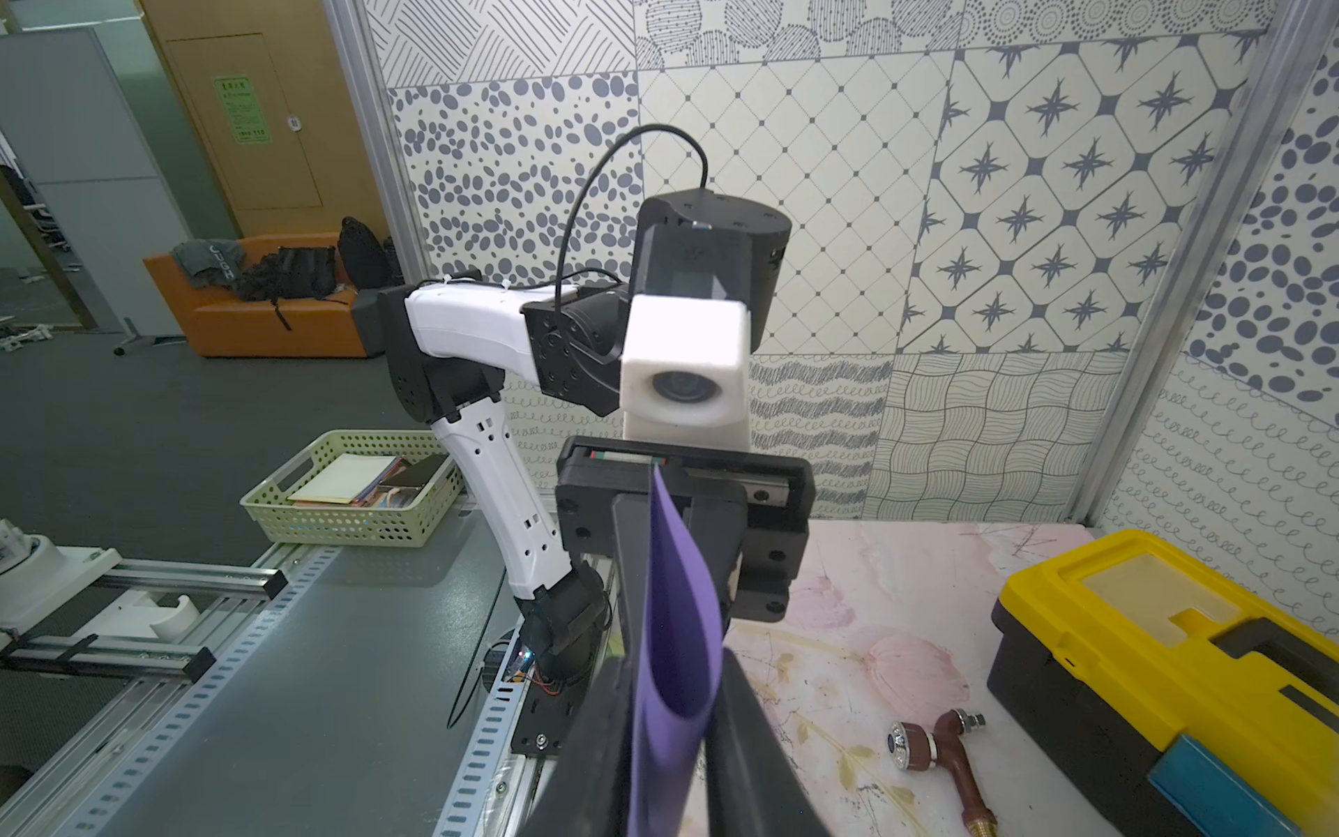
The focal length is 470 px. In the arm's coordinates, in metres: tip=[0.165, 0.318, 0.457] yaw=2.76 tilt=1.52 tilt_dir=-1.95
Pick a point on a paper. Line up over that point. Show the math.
Paper: at (676, 681)
Where the gripper would land: (666, 676)
Offset right in the image ≈ 0.002 m
Offset up in the image ≈ -0.002 m
Image right, in the arm's axes = (cos(yaw), sin(yaw)) = (cos(2.76), sin(2.76)) = (-0.928, 0.372)
Image up, in the arm's axes = (-sin(yaw), cos(yaw)) = (-0.372, -0.928)
Move = offset right × image right + offset up × image up = 0.002 × (-0.928, 0.372) + (-0.002) × (-0.372, -0.928) = (-0.001, 0.003) m
Target = tip + move = (0.165, 0.318) + (-0.001, 0.003) = (0.164, 0.321) m
Distance to move = √((-0.001)² + 0.003²) = 0.003 m
Lined up already (within 0.02 m)? 0.003 < 0.02, so yes
